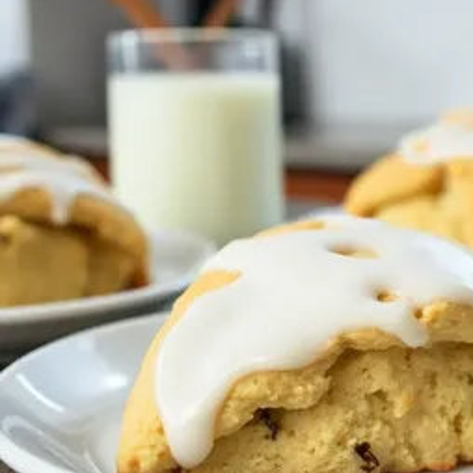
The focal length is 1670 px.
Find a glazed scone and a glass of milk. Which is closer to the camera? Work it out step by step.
Glazed scone: at (337, 365), depth ≈ 41.2 cm
Glass of milk: at (196, 129), depth ≈ 71.6 cm
Compare the depths: 41.2 < 71.6
Closer to the camera: glazed scone
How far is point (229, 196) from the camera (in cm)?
72.0
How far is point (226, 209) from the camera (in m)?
0.719
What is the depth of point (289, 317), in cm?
40.3
